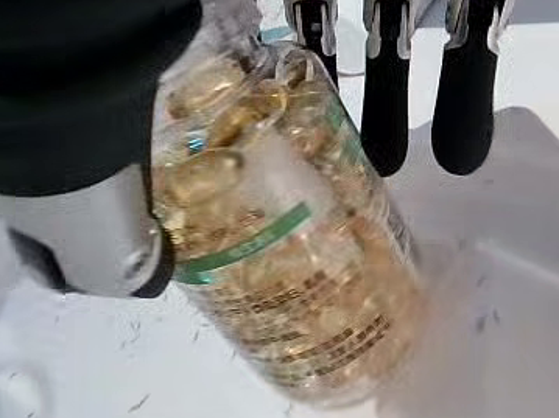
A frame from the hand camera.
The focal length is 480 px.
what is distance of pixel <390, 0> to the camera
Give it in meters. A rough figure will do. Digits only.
0.12
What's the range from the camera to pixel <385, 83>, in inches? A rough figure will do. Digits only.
5
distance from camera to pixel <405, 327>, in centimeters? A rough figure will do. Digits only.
12
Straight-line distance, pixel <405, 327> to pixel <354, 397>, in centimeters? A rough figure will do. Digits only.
2
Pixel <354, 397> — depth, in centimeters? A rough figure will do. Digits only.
13
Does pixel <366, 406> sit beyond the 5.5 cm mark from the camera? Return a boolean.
True
